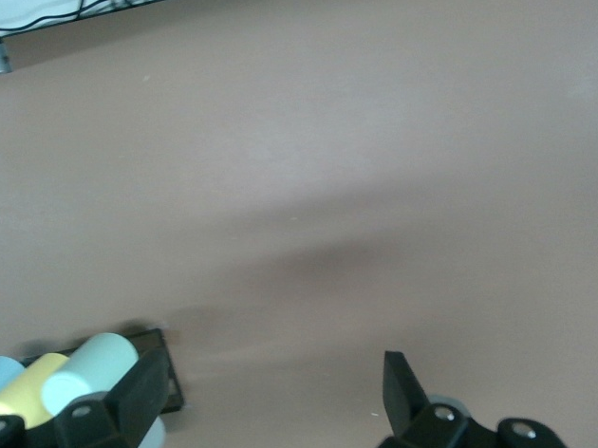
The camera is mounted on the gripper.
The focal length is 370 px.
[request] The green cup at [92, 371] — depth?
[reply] approx. 41.0 cm
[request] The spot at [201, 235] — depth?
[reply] approx. 52.7 cm
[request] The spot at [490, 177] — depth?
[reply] approx. 50.4 cm
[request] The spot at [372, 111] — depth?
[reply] approx. 49.5 cm
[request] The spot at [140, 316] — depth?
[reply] approx. 54.9 cm
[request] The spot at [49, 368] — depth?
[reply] approx. 45.5 cm
